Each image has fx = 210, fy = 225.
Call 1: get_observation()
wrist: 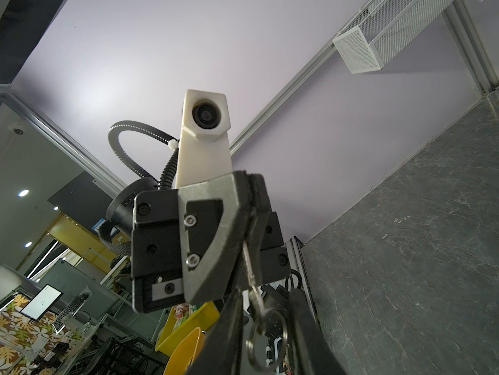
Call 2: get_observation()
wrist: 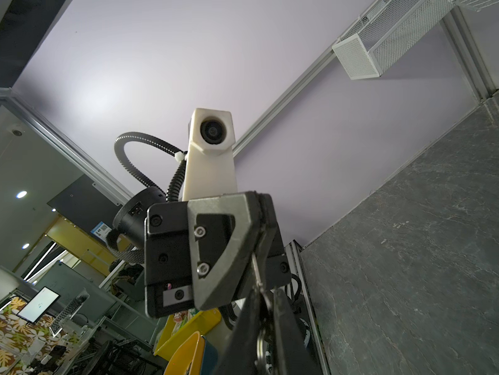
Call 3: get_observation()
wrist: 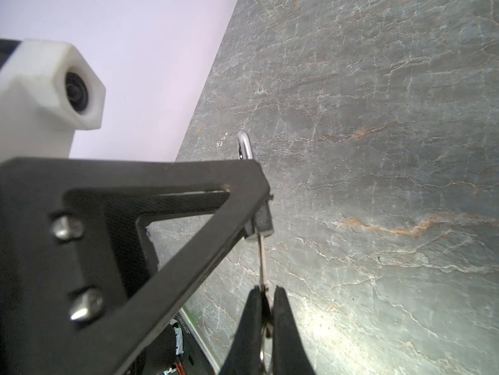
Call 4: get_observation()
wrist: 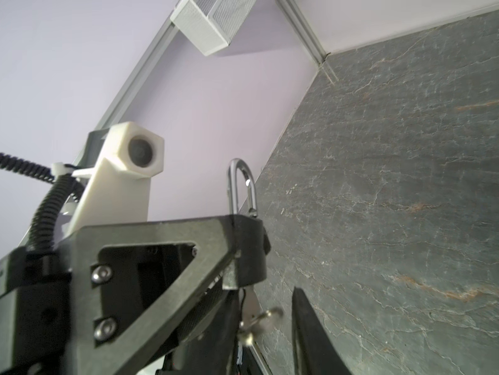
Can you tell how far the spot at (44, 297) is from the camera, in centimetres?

9.7

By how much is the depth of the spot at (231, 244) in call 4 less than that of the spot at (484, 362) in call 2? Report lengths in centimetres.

17.5

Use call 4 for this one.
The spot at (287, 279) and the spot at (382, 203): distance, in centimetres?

22.2

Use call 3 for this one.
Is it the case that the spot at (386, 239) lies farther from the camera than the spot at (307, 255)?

No.

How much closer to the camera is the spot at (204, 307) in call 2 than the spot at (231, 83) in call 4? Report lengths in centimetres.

47.5

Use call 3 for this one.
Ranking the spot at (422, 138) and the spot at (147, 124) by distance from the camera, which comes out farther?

spot at (147, 124)

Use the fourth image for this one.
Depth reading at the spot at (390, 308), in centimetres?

27.7

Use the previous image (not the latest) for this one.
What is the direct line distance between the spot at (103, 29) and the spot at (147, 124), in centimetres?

18.2

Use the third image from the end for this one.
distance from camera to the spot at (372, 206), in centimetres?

59.5

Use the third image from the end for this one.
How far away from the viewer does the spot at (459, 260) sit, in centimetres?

35.0

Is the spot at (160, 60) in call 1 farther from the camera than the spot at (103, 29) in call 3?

Yes.

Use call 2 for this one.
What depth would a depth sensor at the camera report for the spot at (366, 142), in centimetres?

63.3

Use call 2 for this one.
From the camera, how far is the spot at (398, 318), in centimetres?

37.0

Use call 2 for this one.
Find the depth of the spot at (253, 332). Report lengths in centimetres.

6.9

